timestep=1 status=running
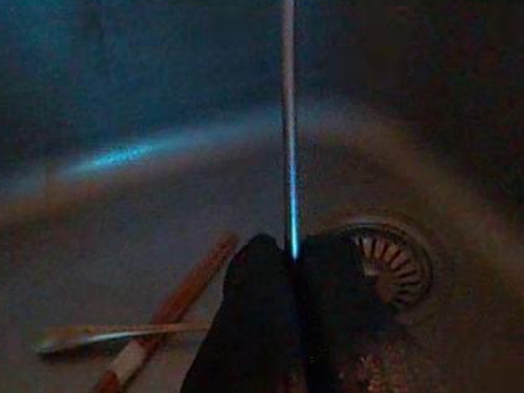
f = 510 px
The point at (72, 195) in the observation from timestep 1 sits 38.1 cm from the camera.
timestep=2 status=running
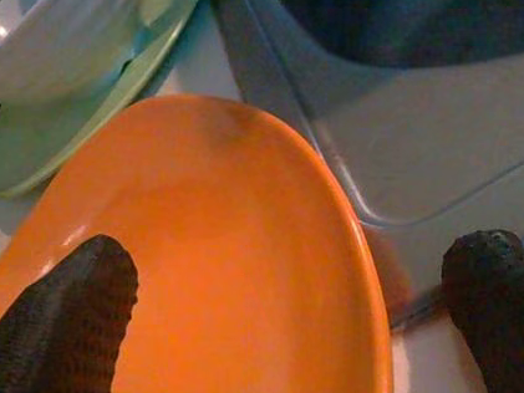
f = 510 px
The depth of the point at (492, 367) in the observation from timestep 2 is 8.5 cm.
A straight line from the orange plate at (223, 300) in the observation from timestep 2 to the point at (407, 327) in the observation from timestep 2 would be 5.2 cm long.
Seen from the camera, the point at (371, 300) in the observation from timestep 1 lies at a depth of 7.5 cm.
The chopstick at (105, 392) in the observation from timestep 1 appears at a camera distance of 28.7 cm.
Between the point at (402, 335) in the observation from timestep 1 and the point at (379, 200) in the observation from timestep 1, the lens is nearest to the point at (402, 335) in the observation from timestep 1.
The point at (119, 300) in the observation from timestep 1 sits 33.4 cm from the camera.
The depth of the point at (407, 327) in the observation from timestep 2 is 11.3 cm.
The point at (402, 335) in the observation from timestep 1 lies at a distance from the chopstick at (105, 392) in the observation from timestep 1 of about 26.3 cm.
